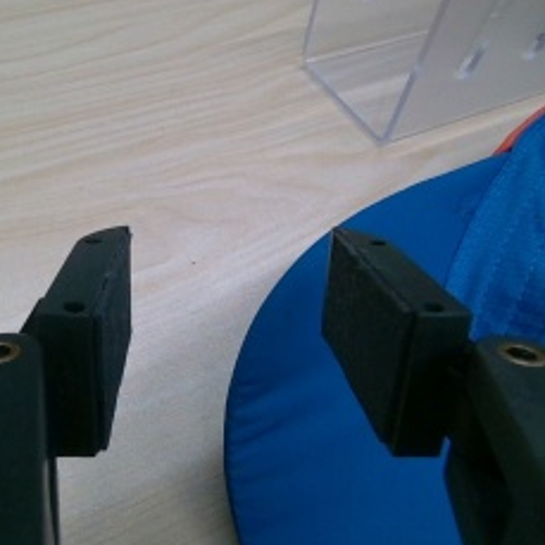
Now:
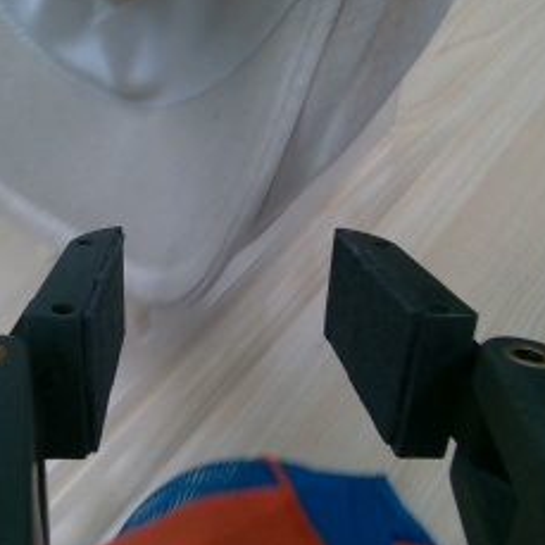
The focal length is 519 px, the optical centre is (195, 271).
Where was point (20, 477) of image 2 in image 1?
on the gripper
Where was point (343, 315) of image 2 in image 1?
on the gripper
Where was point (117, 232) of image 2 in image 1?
on the gripper
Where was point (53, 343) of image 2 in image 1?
on the gripper
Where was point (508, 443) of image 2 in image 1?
on the gripper
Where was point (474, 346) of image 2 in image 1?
on the gripper
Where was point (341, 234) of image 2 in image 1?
on the gripper
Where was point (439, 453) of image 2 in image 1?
on the gripper
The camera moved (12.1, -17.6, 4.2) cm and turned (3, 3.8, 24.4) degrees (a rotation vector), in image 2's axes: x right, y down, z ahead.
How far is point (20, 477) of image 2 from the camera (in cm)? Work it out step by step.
Same point in image 1: it moves with the camera, so can't triangulate
Depth: about 5.3 cm
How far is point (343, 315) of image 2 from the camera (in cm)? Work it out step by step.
Same point in image 1: it moves with the camera, so can't triangulate
Depth: about 10.8 cm
